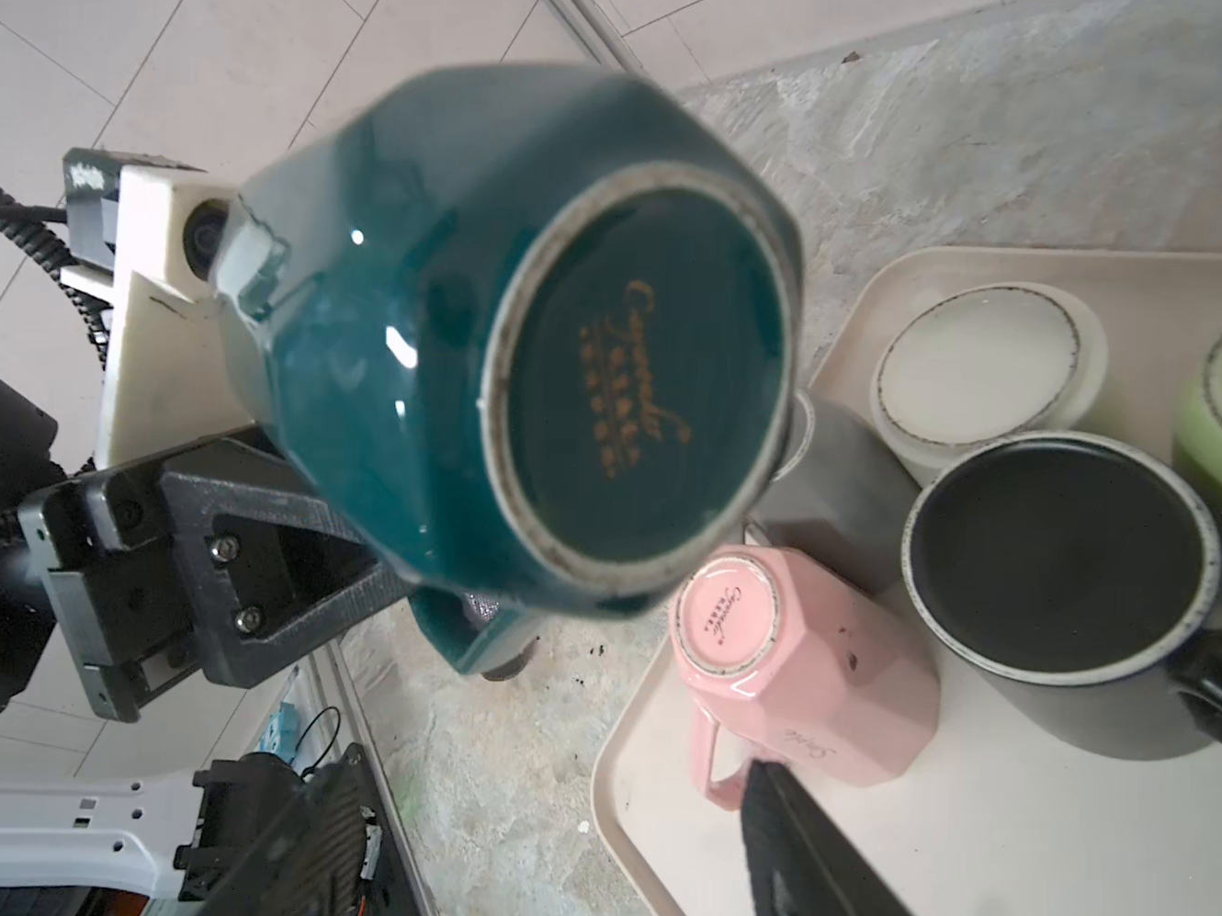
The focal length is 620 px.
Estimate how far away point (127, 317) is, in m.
0.17
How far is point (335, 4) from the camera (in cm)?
62.2
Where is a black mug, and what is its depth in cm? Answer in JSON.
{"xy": [1065, 569], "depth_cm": 18.9}
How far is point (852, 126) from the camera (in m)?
0.48
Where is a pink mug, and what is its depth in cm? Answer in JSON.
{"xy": [801, 664], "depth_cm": 22.9}
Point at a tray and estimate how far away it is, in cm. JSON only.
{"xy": [1034, 844], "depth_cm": 23.7}
